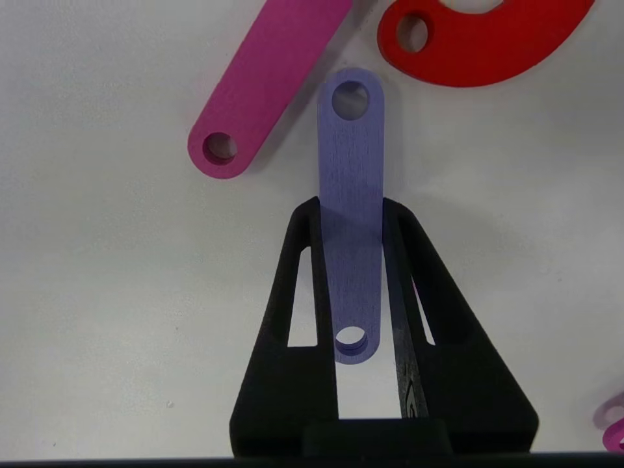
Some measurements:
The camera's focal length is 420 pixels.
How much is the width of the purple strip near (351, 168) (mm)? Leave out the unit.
17
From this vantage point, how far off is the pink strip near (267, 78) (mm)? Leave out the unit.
110
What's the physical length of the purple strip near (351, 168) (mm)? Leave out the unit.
86
